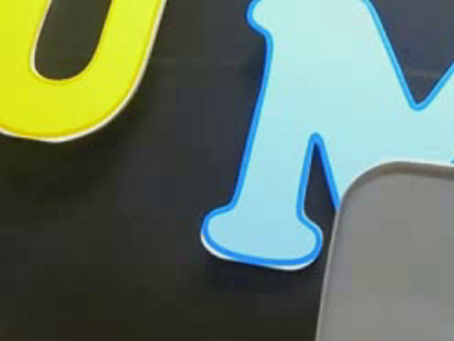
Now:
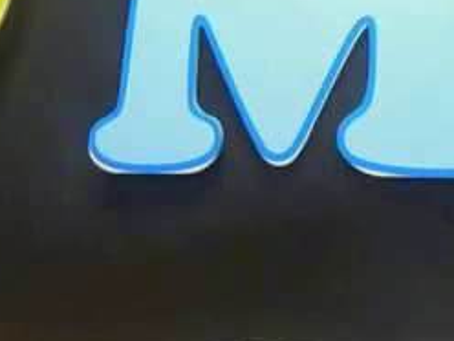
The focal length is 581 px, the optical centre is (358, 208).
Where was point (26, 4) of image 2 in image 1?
[154, 83]
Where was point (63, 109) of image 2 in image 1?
[178, 186]
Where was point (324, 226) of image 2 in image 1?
hidden
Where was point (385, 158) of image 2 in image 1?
out of view
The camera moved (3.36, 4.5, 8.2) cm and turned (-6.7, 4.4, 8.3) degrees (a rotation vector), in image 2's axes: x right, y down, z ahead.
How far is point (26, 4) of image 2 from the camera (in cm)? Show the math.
Match in image 1: (154, 83)
Lens distortion: too large to triangulate
Depth by eye ≈ 45.8 cm
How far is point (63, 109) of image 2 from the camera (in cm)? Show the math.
Match in image 1: (178, 186)
Lens distortion: too large to triangulate
Depth by eye ≈ 47.0 cm
